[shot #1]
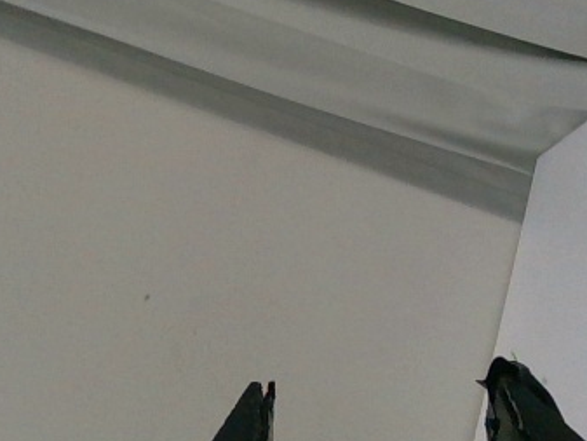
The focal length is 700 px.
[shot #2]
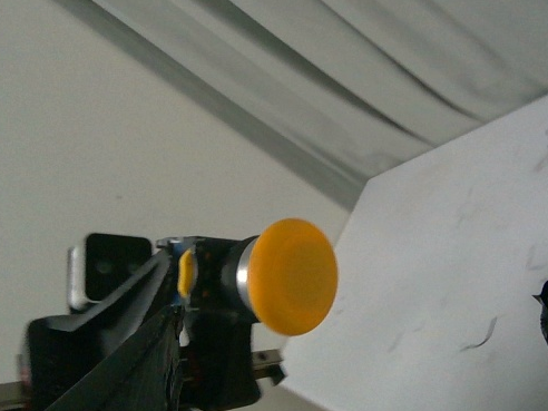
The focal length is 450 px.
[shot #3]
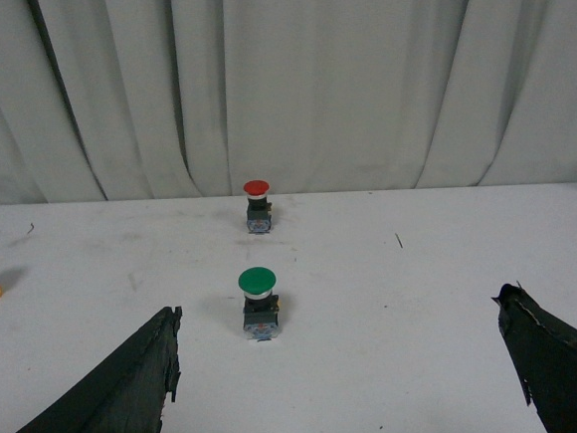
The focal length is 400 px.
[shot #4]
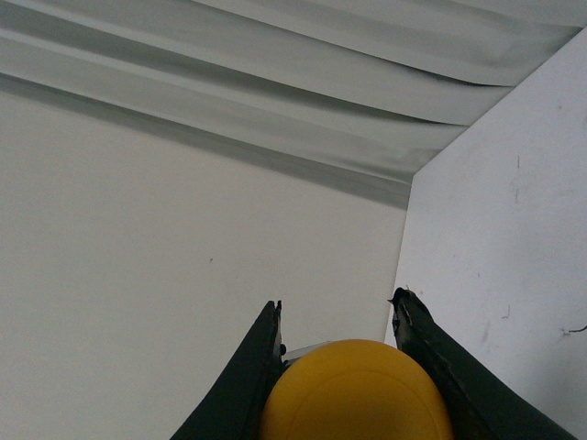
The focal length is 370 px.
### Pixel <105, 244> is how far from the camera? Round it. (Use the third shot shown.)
61cm

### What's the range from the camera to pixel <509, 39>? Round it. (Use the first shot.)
65cm

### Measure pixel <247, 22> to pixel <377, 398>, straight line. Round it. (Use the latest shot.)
53cm

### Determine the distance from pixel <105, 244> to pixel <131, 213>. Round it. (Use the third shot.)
9cm

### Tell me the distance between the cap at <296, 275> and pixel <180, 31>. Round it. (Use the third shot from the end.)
77cm

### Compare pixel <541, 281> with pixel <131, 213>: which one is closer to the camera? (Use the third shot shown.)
pixel <541, 281>

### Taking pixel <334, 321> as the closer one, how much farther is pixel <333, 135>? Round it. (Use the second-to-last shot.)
20cm

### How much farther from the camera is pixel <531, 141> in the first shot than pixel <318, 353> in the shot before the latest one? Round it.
43cm

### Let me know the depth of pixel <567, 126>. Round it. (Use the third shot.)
65cm

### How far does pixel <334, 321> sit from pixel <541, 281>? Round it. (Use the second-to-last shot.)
28cm

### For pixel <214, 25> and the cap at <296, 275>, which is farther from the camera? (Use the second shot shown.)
pixel <214, 25>

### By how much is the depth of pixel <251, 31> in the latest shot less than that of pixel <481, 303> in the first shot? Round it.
34cm

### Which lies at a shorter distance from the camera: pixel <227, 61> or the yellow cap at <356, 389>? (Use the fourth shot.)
the yellow cap at <356, 389>

